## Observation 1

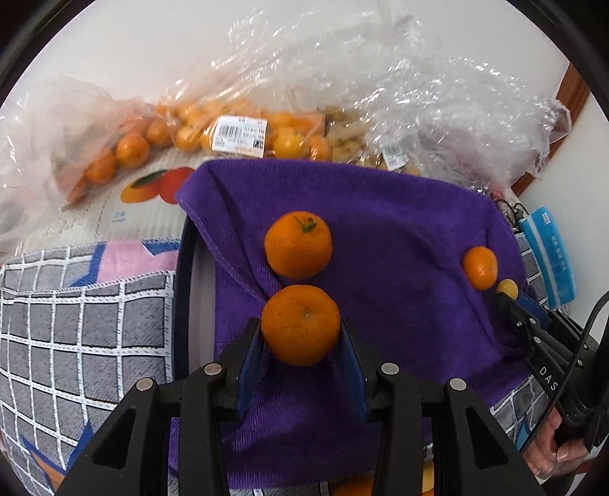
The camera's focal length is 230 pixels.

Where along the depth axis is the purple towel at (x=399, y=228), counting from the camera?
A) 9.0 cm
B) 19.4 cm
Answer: B) 19.4 cm
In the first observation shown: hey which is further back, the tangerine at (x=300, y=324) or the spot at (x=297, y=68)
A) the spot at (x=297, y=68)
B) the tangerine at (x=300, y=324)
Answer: A) the spot at (x=297, y=68)
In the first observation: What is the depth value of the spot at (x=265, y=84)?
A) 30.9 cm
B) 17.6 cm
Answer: B) 17.6 cm
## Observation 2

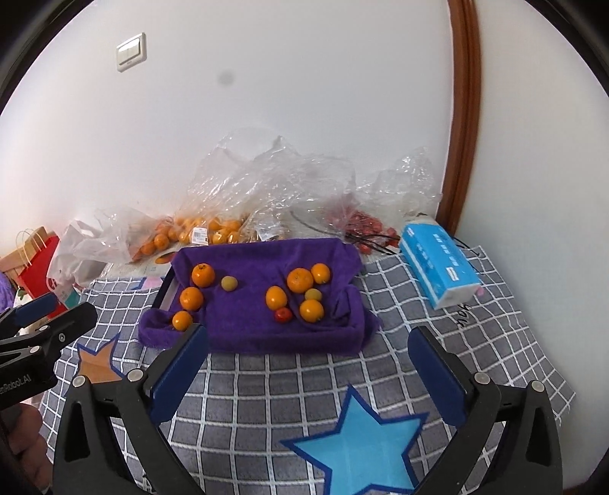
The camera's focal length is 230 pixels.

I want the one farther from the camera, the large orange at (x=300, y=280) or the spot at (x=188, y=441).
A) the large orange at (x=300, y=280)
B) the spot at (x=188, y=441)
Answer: A) the large orange at (x=300, y=280)
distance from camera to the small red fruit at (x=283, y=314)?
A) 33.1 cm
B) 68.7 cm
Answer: A) 33.1 cm
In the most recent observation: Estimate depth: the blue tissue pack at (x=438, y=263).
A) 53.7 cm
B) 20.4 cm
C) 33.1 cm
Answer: C) 33.1 cm
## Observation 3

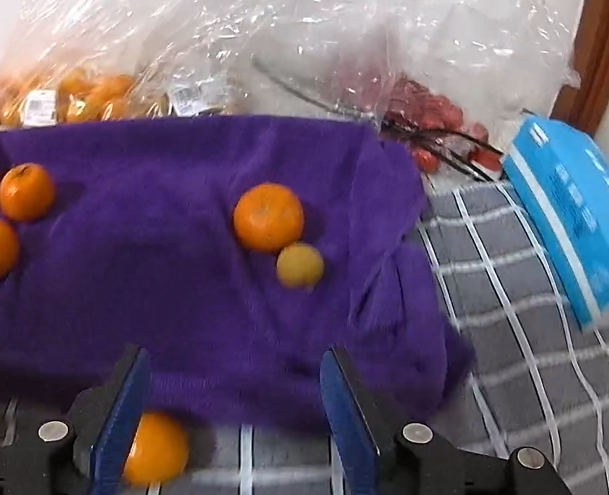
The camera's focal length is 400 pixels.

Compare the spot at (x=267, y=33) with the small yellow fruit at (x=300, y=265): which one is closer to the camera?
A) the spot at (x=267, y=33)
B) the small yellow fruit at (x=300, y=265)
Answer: B) the small yellow fruit at (x=300, y=265)
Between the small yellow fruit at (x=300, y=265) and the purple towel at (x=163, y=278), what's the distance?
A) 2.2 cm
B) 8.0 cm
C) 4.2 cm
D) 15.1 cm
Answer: B) 8.0 cm
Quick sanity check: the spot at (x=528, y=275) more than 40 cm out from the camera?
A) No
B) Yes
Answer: A) No
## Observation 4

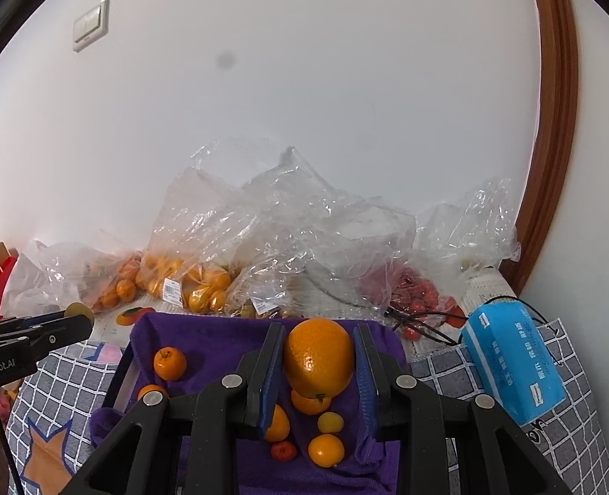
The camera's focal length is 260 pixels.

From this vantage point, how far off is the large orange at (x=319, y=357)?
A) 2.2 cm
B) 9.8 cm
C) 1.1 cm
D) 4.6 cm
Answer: B) 9.8 cm
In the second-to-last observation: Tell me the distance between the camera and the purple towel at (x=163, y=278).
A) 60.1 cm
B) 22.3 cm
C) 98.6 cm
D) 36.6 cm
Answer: B) 22.3 cm
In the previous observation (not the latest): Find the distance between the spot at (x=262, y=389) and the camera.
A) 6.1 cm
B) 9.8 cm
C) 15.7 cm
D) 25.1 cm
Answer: C) 15.7 cm
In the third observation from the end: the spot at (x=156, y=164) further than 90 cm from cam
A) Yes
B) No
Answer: B) No
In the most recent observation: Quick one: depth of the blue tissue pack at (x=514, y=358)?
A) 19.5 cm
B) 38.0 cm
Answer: A) 19.5 cm
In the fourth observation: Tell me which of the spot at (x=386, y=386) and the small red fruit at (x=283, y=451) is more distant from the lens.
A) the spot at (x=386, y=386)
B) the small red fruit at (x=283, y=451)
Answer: B) the small red fruit at (x=283, y=451)
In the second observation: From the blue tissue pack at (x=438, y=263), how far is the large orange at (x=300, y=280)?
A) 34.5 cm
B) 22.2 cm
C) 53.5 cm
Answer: B) 22.2 cm
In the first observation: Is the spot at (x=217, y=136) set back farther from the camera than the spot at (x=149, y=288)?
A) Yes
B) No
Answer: A) Yes
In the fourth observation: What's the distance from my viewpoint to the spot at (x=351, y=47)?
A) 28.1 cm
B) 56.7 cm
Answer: A) 28.1 cm
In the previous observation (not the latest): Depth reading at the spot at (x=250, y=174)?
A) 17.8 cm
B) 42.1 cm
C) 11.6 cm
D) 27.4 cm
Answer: D) 27.4 cm
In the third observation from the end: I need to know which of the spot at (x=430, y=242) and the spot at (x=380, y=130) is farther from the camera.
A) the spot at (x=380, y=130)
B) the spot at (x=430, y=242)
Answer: A) the spot at (x=380, y=130)
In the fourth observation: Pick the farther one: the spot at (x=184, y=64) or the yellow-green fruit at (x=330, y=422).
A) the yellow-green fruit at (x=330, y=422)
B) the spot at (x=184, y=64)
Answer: B) the spot at (x=184, y=64)
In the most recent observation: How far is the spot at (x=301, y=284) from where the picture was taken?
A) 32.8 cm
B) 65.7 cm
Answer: A) 32.8 cm
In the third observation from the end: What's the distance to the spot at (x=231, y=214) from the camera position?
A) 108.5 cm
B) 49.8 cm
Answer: B) 49.8 cm
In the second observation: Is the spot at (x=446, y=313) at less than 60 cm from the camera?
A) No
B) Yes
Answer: B) Yes
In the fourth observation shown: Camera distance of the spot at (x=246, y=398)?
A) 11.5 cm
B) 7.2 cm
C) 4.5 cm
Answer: B) 7.2 cm
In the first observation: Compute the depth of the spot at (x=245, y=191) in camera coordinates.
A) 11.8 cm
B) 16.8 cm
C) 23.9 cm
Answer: B) 16.8 cm
